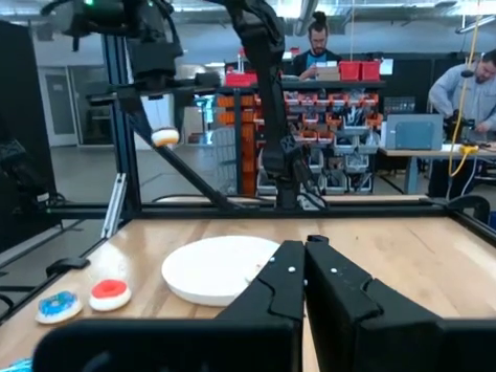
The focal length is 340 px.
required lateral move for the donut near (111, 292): left
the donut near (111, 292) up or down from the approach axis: down
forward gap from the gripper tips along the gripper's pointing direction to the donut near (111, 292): 10.3in
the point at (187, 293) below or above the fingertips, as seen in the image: below
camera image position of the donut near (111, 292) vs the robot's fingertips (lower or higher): lower
